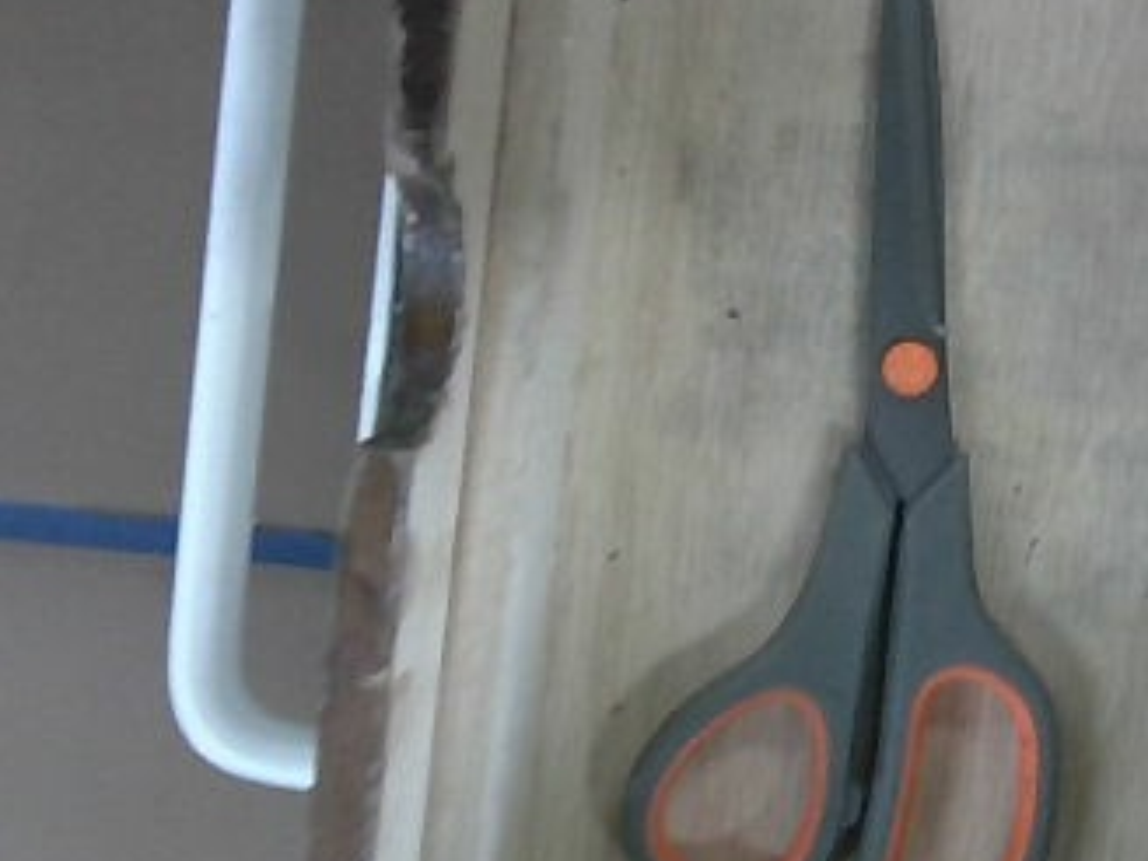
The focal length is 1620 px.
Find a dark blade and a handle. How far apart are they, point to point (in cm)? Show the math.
Dark blade: pixel (915, 442), depth ~ 28.0 cm
Handle: pixel (953, 845), depth ~ 28.7 cm
Offset in the image plane ~ 7.2 cm
Depth offset = 28.7 - 28.0 = 0.7 cm
Straight-line distance = sqrt(offset in the image plane**2 + depth offset**2) = sqrt(7.2**2 + 0.7**2) = 7.2 cm
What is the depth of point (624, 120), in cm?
28.9
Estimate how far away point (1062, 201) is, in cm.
28.4
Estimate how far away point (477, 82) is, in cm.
23.6
